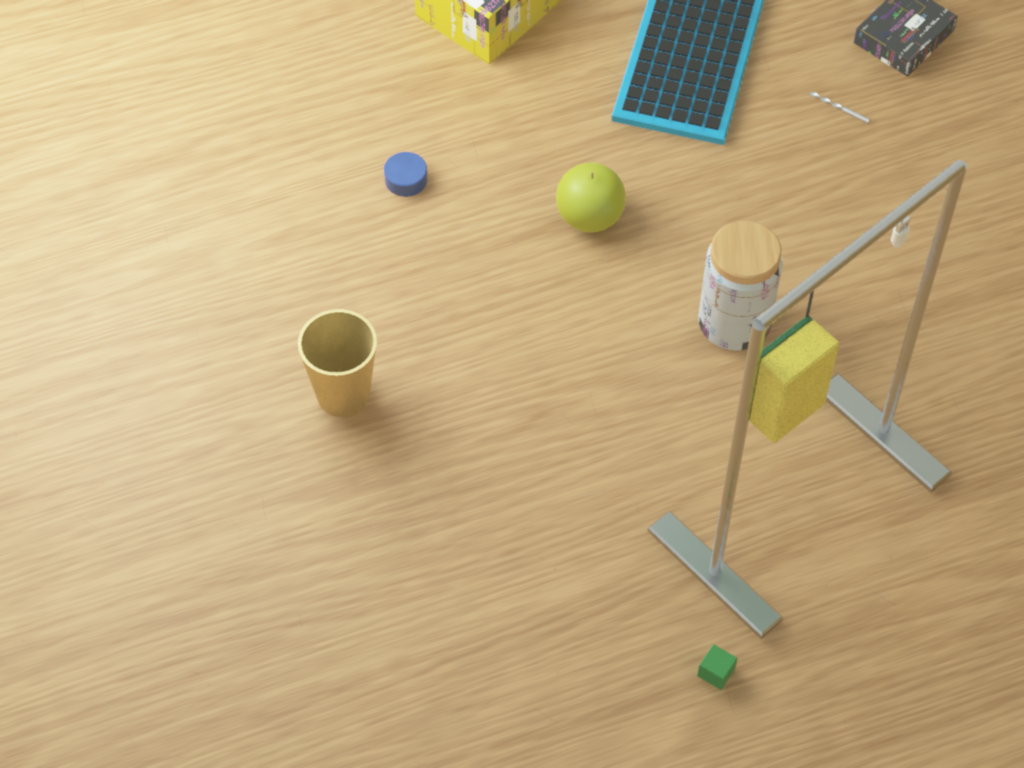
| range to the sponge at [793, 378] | 1.84 m |
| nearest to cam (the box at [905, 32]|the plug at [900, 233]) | the plug |
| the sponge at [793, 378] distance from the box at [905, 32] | 0.82 m |
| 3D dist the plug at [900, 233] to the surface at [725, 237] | 0.36 m |
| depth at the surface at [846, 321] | 2.35 m |
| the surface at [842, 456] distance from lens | 2.26 m |
